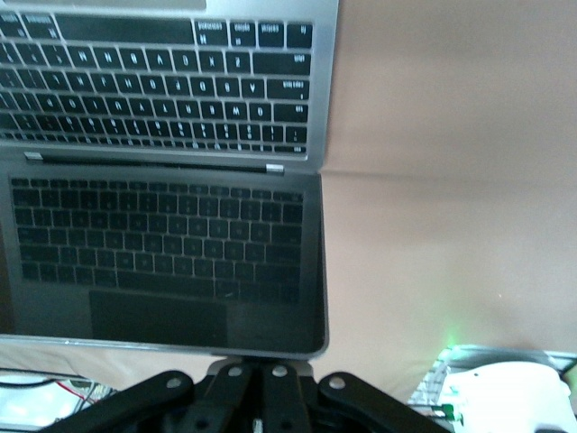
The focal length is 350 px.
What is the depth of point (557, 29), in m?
0.23
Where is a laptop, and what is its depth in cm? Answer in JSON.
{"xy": [163, 124], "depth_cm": 28.0}
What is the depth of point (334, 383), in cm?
10.7
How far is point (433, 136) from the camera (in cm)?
28.4
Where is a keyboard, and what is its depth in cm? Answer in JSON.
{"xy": [155, 83], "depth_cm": 25.8}
